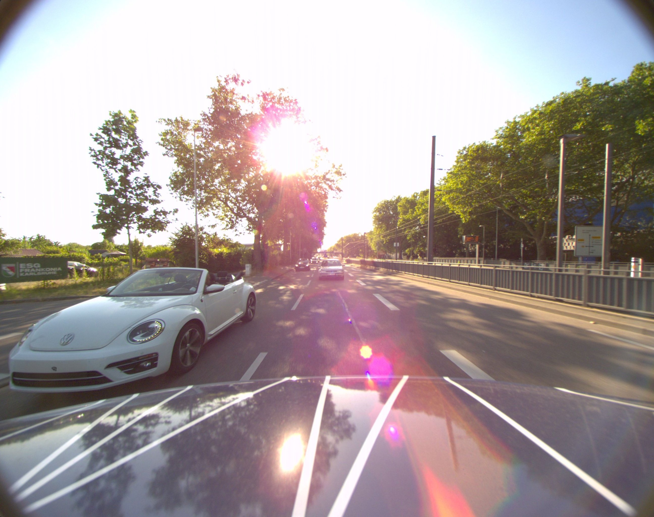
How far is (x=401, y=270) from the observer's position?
17.6 m

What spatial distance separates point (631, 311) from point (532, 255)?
51723mm

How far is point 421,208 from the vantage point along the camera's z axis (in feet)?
146

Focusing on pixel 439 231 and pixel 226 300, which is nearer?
pixel 226 300

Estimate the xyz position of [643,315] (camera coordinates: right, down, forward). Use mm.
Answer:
(6366, 1091, 4642)

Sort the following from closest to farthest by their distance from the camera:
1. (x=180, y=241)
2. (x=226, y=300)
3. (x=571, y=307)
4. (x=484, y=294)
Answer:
(x=226, y=300)
(x=571, y=307)
(x=484, y=294)
(x=180, y=241)

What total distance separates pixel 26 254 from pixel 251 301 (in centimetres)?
4406

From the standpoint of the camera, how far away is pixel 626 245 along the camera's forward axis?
31.0 m

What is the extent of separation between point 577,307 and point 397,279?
10.3m

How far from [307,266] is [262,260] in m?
5.17

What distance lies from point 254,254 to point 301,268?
5.54 metres

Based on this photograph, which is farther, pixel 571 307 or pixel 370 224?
pixel 370 224

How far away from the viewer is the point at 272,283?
15.0 m

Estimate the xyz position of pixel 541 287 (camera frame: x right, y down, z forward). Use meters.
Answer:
(6.29, 0.79, 6.77)

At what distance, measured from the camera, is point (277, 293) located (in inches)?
436

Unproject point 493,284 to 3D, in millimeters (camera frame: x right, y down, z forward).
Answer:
(6153, 858, 8574)

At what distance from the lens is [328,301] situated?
863cm

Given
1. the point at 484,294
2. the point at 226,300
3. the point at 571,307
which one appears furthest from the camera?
the point at 484,294

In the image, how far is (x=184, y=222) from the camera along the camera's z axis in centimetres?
1976

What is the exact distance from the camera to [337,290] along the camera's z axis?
37.4 feet

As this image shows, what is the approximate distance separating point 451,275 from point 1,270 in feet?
60.3

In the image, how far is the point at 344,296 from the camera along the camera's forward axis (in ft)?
31.9

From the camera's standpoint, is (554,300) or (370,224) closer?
(554,300)
